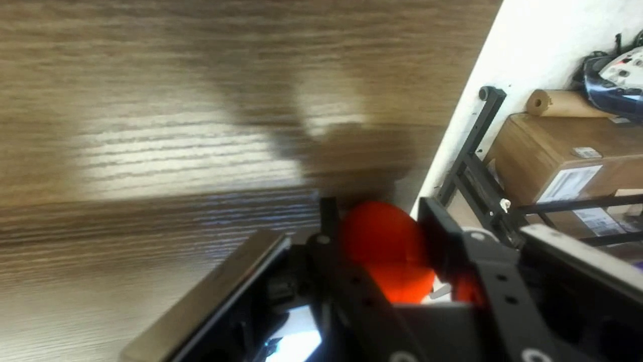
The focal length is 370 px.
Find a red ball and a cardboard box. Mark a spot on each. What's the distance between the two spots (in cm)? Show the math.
Red ball: pixel (382, 237), depth ~ 15.2 cm
Cardboard box: pixel (537, 151), depth ~ 96.9 cm
Offset in the image plane ~ 55.4 cm
Depth offset = 96.9 - 15.2 = 81.7 cm
Straight-line distance = sqrt(offset in the image plane**2 + depth offset**2) = sqrt(55.4**2 + 81.7**2) = 98.7 cm
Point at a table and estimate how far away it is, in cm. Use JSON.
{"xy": [126, 75], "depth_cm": 11.0}
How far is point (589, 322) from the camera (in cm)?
10.3
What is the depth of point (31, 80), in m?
0.106
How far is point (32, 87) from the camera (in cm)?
10.7
